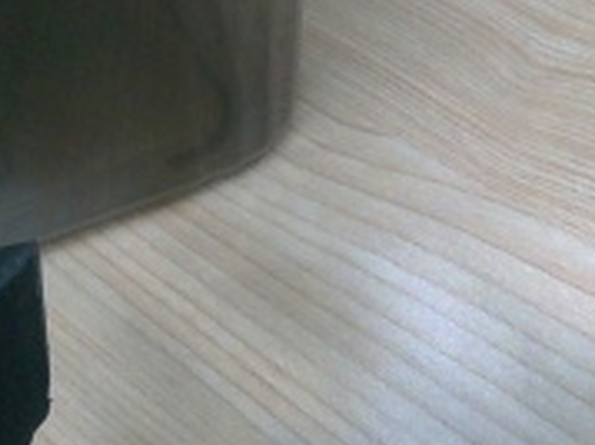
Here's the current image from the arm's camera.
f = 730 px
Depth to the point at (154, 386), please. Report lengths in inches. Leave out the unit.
5.7
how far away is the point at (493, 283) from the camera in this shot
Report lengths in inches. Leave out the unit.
6.2
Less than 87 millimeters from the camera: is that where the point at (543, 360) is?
Nope.
